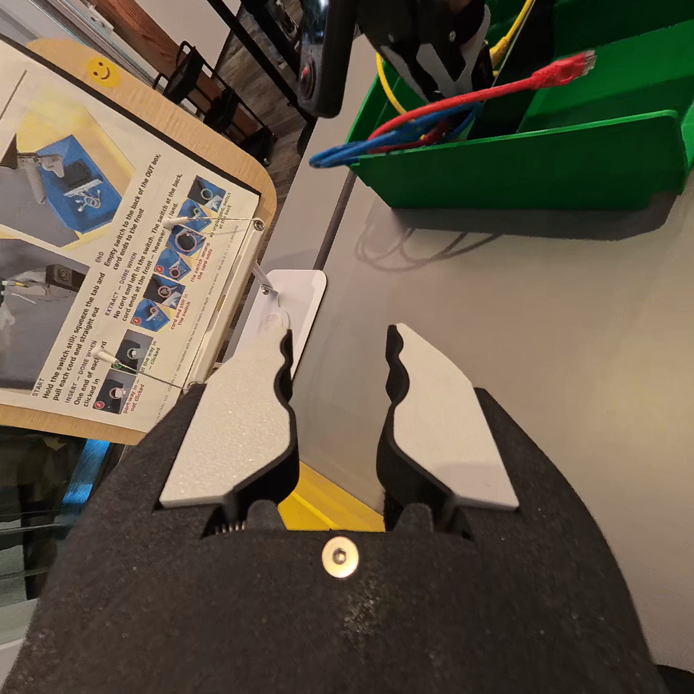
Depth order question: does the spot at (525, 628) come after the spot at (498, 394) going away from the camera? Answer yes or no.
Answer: No
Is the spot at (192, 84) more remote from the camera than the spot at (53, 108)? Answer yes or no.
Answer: Yes
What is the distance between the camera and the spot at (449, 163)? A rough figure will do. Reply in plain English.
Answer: About 0.27 m.
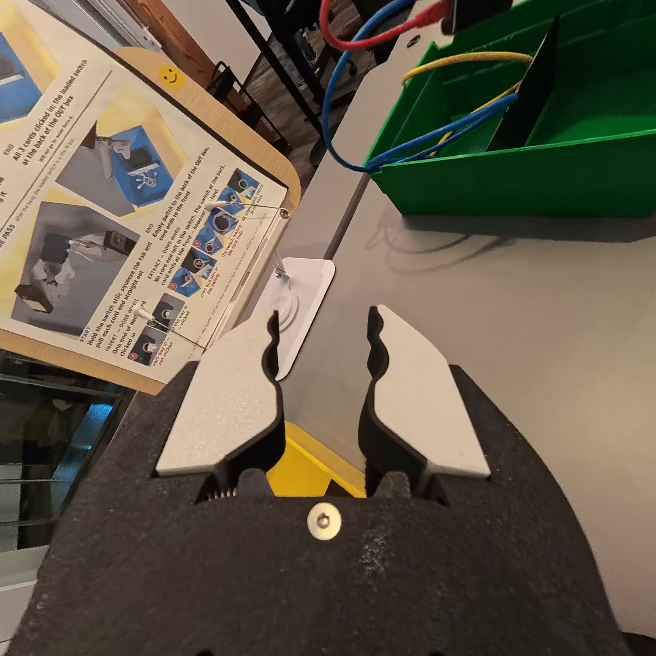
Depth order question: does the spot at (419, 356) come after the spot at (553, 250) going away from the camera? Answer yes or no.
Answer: No
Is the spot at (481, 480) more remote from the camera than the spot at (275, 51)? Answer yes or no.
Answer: No
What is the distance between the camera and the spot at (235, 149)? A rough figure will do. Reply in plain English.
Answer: About 0.34 m.
